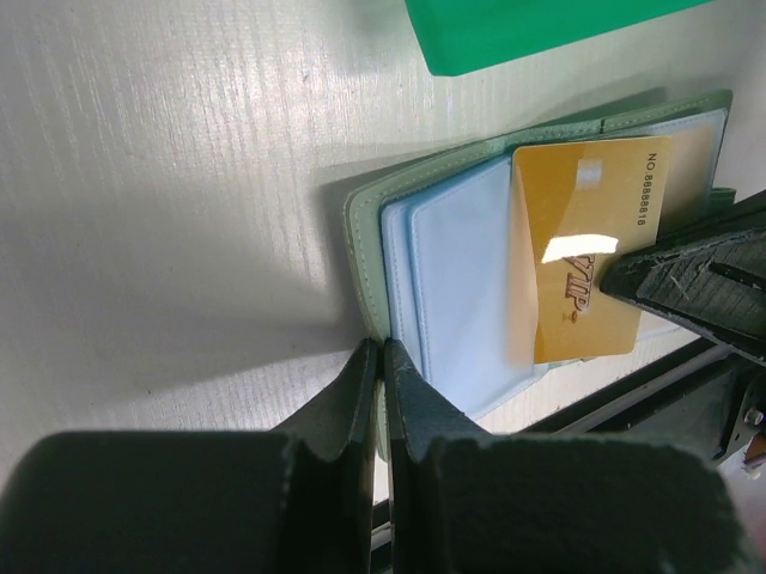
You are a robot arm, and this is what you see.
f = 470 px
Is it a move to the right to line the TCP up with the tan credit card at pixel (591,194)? yep
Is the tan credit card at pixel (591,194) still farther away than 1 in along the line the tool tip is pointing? yep
